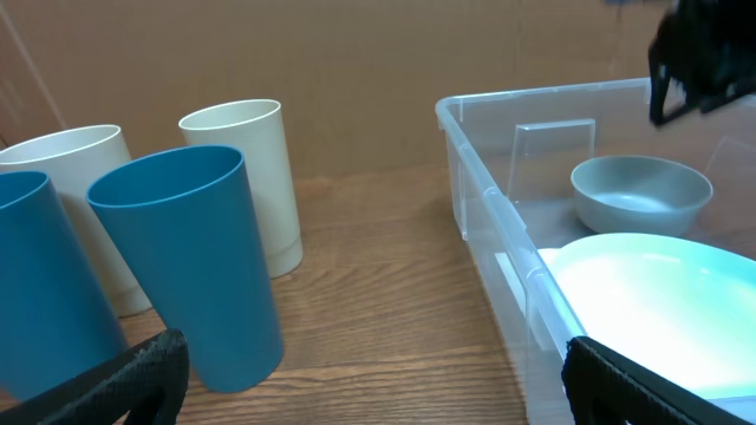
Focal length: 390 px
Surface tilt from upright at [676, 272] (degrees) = 71
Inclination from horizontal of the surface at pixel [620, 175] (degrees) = 64
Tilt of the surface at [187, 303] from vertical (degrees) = 4
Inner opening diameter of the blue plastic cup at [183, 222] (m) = 0.086
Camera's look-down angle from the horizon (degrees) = 29
